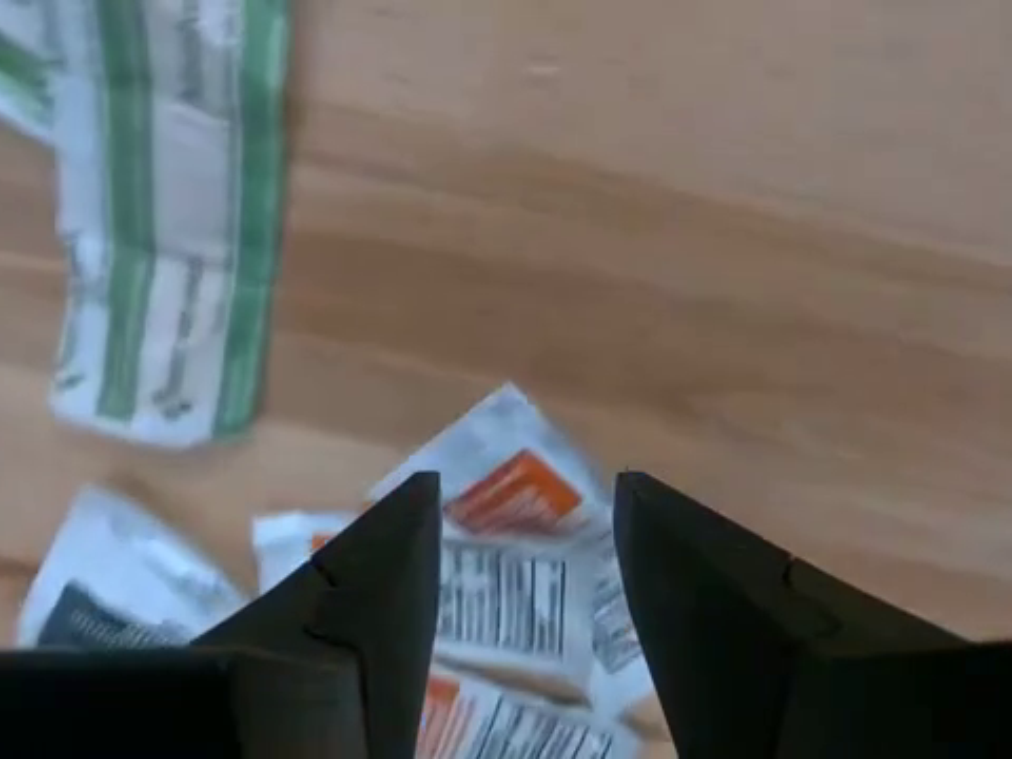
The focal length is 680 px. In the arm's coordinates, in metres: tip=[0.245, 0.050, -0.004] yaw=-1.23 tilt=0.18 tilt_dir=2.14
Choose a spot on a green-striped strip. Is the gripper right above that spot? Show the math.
Green-striped strip: pixel (167, 235)
Spot straight below the gripper: (543, 473)
Gap right in the image ≈ -0.060 m
Gap up in the image ≈ 0.039 m
Image right, in the arm's axes = (cos(yaw), sin(yaw)) = (cos(-1.23), sin(-1.23)) = (0.334, -0.942)
Image up, in the arm's axes = (-sin(yaw), cos(yaw)) = (0.942, 0.334)
Move = gap right × image right + gap up × image up = -0.060 × (0.334, -0.942) + 0.039 × (0.942, 0.334) = (0.017, 0.070) m
New position = tip + move = (0.245, 0.050) + (0.017, 0.070) = (0.262, 0.120) m
Length of the move = √(0.017² + 0.070²) = 0.072 m
Lined up (within 0.02 m)? 0.072 ≥ 0.02, so no
